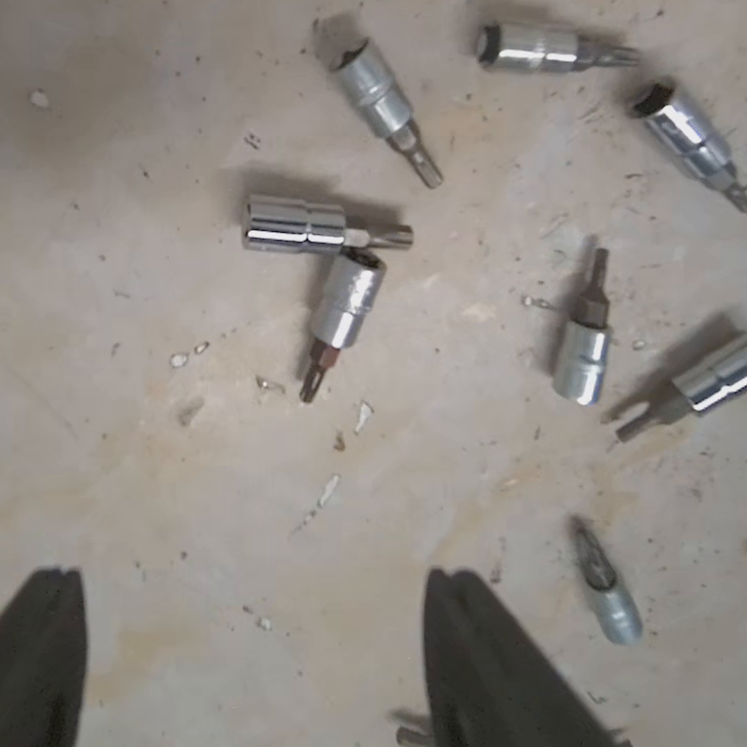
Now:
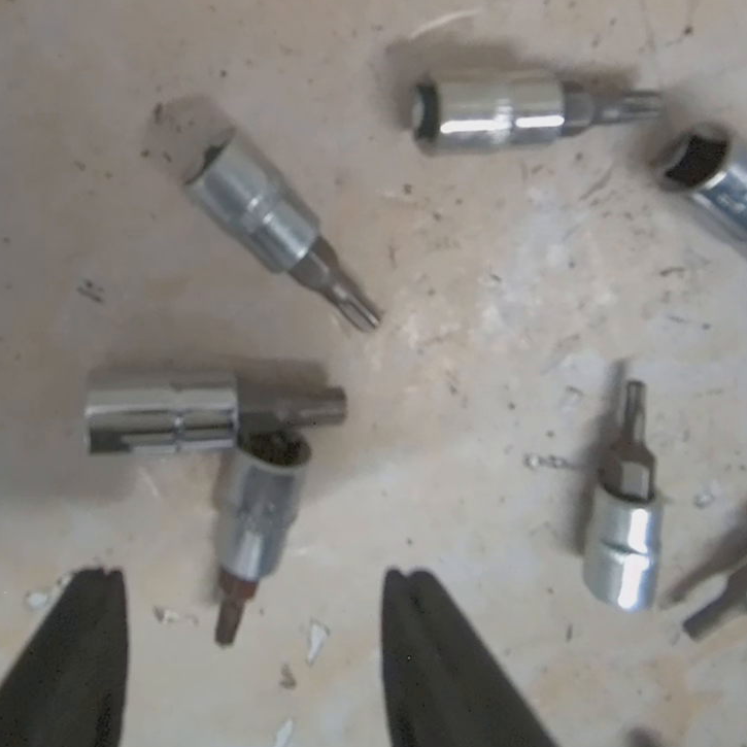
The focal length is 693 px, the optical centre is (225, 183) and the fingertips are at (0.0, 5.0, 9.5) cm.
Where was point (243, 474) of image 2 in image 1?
[341, 273]
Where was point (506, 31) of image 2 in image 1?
out of view
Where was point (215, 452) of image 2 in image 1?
[321, 259]
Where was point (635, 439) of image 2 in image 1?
[599, 288]
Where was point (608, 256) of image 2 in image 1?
[593, 160]
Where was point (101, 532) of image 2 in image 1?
[230, 315]
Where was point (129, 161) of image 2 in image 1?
[291, 55]
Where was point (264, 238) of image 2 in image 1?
[374, 115]
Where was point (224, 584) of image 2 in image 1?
[314, 356]
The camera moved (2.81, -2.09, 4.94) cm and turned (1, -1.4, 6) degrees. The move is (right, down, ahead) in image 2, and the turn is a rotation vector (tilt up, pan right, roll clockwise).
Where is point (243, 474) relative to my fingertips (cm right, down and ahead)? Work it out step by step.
In image 1: (341, 273)
Lens distortion: small
Without the rotation = (341, 273) rotated by (-1, 1.4, -6) degrees = (368, 272)
Parallax in y = 272 - 474 = -202 px
Pixels from centre = 272 - 183 = 89 px
Depth = (focal length * move down - pixels from centre * move ahead) / parallax = (693 * (-2.09) - 89 * 4.94) / (-202) = (-1448.37 - 439.66) / (-202) = -1888.03 / (-202) = 9.3 cm
Right of the camera: about 0.2 cm
Down from the camera: about 3.7 cm
Offset = (right, down, depth) - fingertips = (0.2, 3.7, 9.3) - (0.0, 5.0, 9.5) = (0.2, -1.3, -0.2) cm
Between the fingers? maybe
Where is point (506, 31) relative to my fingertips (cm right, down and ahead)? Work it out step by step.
In image 1: out of view, so can't triangulate
Depth: about 9.3 cm
Right of the camera = (x - centre x) * depth / focal length = (506 - 225) * 9.3 / 693 = 3.8 cm
Down from the camera = (y - centre y) * depth / focal length = (31 - 183) * 9.3 / 693 = -2.0 cm
Offset = (right, down, depth) - fingertips = (3.8, -2.0, 9.3) - (0.0, 5.0, 9.5) = (3.8, -7.0, -0.2) cm
Between the fingers? no
